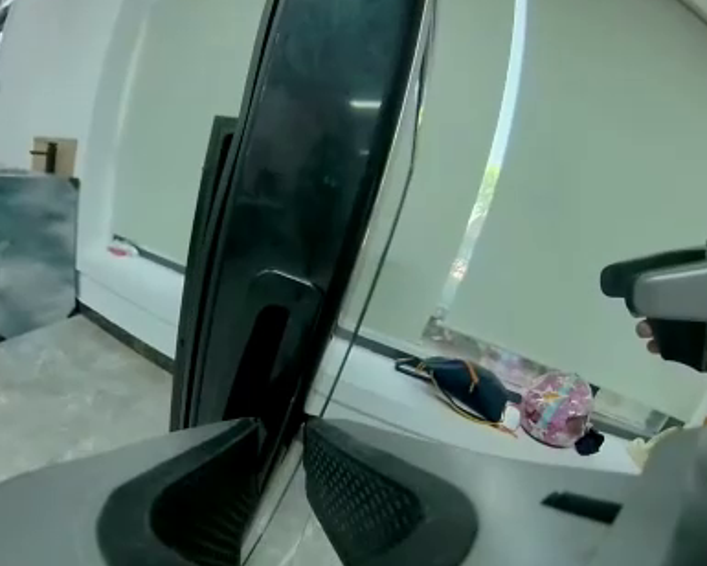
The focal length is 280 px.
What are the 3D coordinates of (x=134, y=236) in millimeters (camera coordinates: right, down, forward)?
(-1194, -271, 1215)

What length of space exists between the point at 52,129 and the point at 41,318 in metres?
1.136

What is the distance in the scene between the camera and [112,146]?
3.392 ft

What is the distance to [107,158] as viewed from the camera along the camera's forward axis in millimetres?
1032

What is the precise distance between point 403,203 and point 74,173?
63.95 inches

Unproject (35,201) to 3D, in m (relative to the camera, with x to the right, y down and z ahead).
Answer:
(-1.393, -0.391, 0.701)

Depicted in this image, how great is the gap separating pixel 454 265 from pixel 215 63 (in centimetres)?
134.8

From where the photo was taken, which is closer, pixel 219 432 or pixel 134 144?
pixel 219 432

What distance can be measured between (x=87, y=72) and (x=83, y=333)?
4.715 feet

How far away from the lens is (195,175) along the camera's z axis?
1.099 metres

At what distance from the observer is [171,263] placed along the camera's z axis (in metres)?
1.237

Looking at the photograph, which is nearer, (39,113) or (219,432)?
(219,432)

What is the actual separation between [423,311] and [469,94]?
0.828 meters

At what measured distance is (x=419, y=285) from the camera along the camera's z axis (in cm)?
110.5

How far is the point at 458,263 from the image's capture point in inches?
41.66

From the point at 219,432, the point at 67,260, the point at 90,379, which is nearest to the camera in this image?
the point at 219,432

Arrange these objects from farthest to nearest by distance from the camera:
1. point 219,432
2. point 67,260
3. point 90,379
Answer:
point 67,260
point 90,379
point 219,432

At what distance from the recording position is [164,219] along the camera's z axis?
117.2 cm

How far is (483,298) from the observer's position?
1.070 meters

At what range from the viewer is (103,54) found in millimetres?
762

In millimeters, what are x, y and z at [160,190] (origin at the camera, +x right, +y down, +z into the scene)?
(-949, -486, 1134)

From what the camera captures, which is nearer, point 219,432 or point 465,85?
point 219,432

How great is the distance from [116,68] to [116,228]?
2.996 feet
